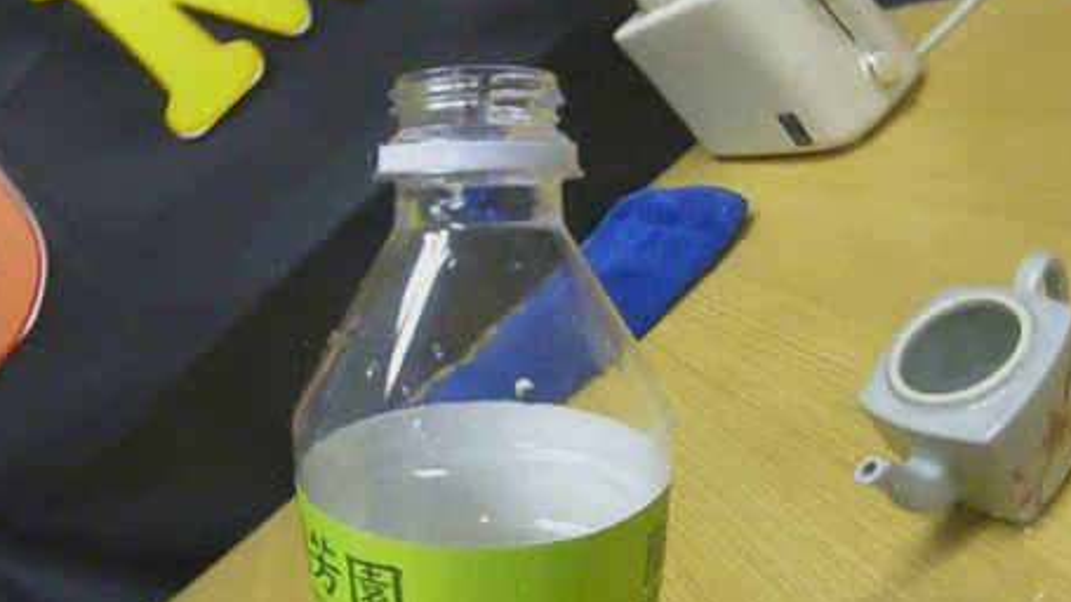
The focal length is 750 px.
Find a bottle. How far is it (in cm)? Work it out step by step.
Location: (483, 407)
Opposite edges: (300, 495), (667, 495)
Size in the image = 667 - 300 = 367 px
Real size ≈ 4.9 cm
Distance = focal length · real size / size in the image = 750 · 4.9 / 367 = 10.0 cm
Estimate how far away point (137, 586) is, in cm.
74.9
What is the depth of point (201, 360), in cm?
65.5
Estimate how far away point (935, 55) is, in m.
0.481
